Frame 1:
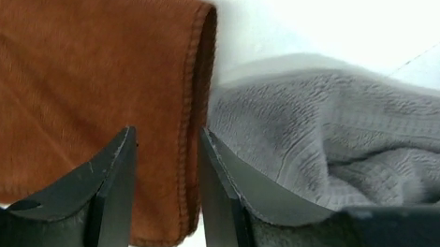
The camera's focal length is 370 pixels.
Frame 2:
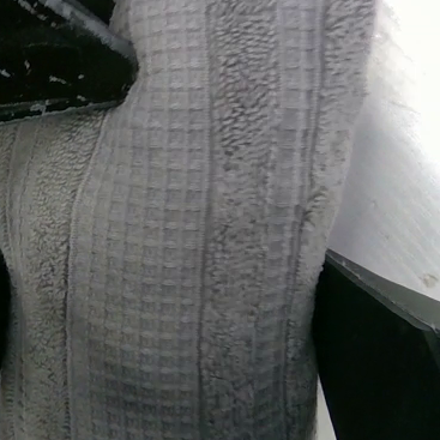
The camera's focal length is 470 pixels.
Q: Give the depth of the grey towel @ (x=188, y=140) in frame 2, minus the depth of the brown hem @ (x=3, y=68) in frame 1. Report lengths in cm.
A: -11.7 centimeters.
